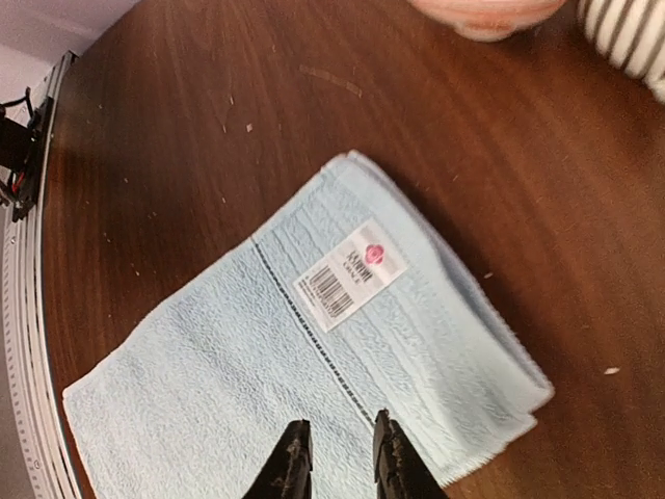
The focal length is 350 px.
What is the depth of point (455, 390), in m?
0.135
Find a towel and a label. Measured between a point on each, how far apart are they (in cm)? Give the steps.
Towel: at (345, 314), depth ≈ 16.0 cm
Label: at (364, 264), depth ≈ 16.3 cm
Gap across the image ≈ 2.4 cm
Depth gap = 16.3 - 16.0 = 0.3 cm
Total distance = √(gap across the image² + depth gap²) = √(2.4² + 0.3²) = 2.4 cm
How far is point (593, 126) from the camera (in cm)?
14.7
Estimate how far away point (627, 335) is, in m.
0.123
